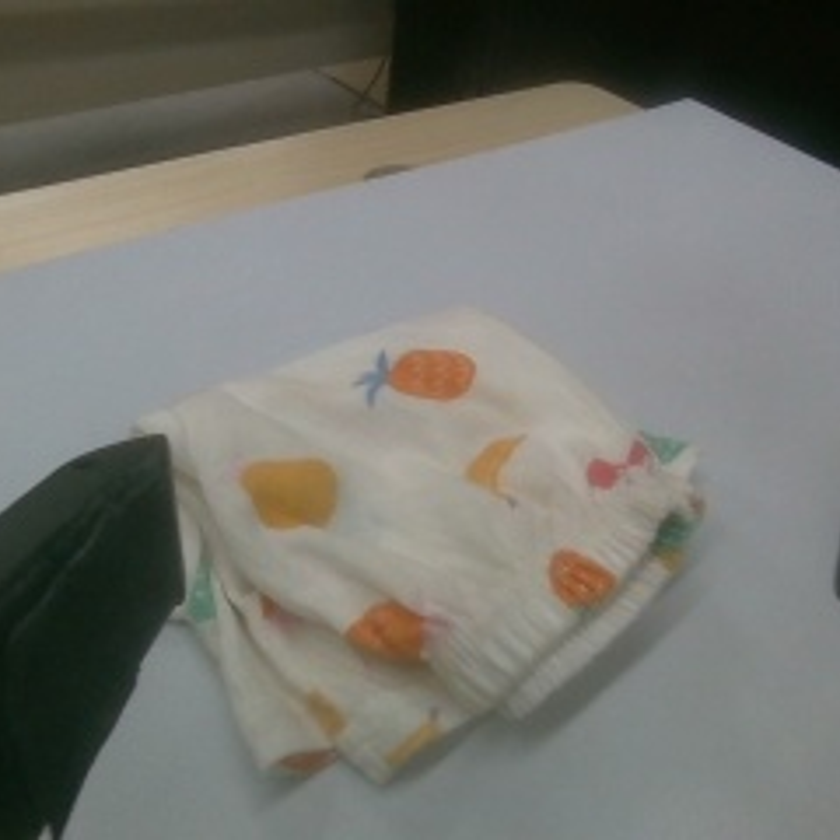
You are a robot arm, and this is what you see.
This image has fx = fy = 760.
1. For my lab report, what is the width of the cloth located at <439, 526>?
My estimate is 14 centimetres.
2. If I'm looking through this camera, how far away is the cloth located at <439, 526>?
I'd say 22 centimetres.
